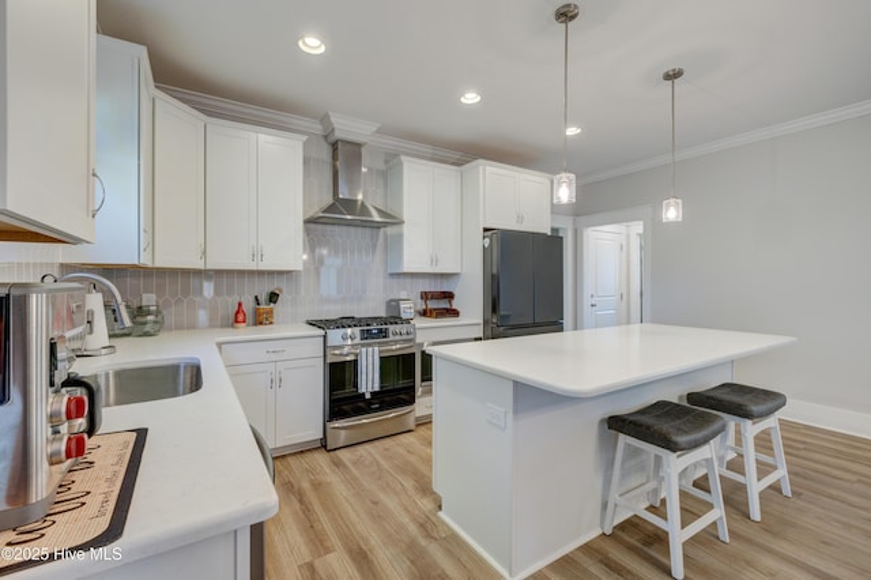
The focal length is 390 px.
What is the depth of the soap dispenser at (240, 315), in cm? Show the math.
Opposite edges: (239, 300), (239, 327)
True span ~ 21.3 cm
Span in the image = 327 - 300 = 27 px
Depth = focal length * true span / span in the image = 390 * 21.3 / 27 = 307.7 cm
